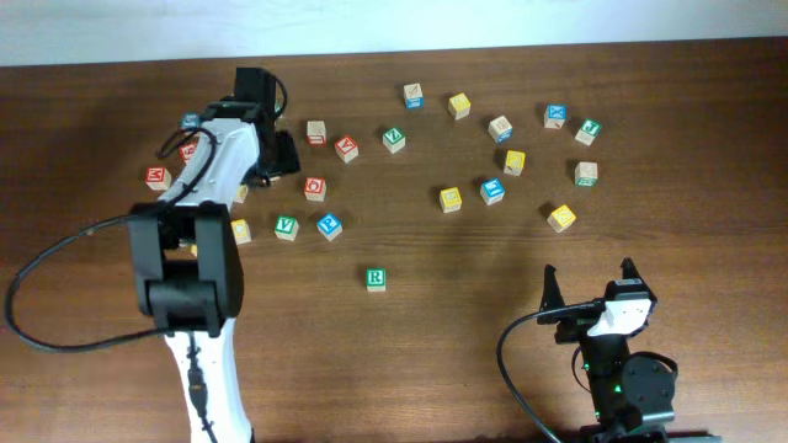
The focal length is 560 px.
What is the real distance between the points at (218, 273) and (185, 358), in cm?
11.5
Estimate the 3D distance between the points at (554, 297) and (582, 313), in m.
0.039
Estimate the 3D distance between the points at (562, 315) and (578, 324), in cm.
2.3
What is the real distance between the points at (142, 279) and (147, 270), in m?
0.012
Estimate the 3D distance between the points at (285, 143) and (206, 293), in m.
0.398
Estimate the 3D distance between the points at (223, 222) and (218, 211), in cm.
1.2
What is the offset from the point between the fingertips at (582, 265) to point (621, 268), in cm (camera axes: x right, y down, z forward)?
4.9, 0.4, -0.9
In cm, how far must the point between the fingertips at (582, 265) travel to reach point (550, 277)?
6.0
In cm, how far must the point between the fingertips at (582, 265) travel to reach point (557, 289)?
7.1
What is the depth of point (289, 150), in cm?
90.4
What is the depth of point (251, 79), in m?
0.788
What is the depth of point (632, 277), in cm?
74.5
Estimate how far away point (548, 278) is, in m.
0.757
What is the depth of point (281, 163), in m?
0.900
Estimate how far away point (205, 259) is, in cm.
55.1
